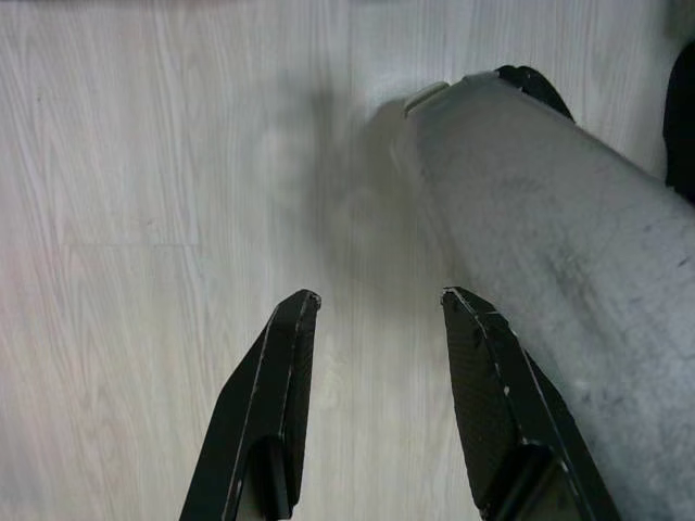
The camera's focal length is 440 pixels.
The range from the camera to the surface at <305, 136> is 54.5 cm.
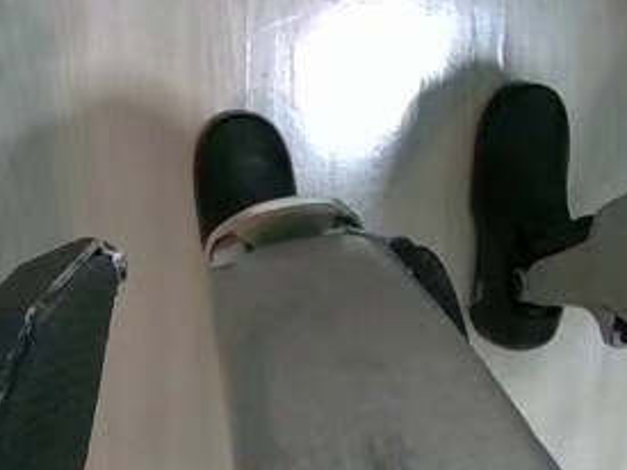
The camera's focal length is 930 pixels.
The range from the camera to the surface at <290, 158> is 62.0 cm.
